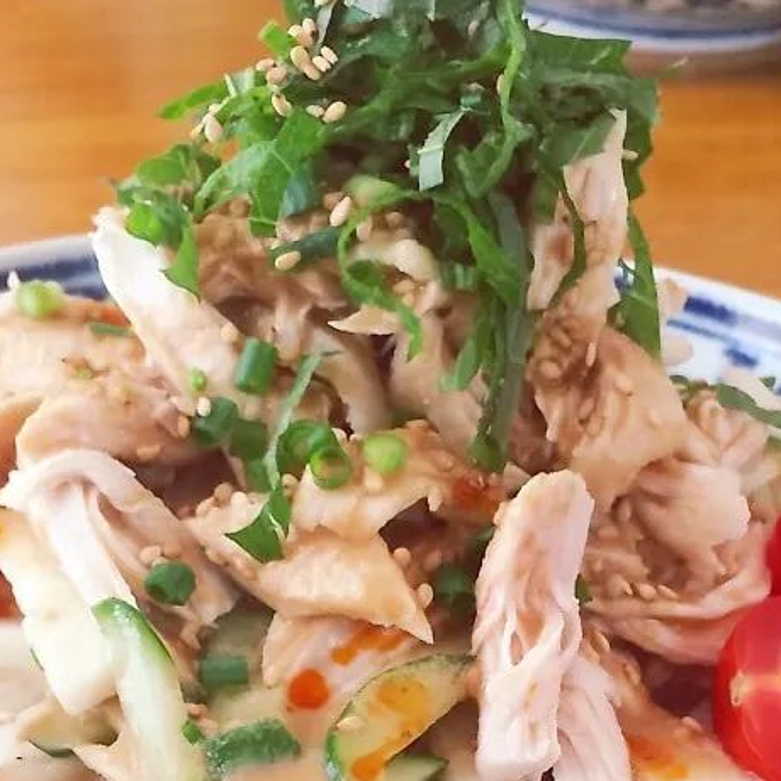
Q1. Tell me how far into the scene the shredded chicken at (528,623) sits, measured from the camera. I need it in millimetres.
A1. 336 millimetres.

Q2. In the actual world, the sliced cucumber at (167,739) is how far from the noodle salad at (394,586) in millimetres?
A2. 37 millimetres.

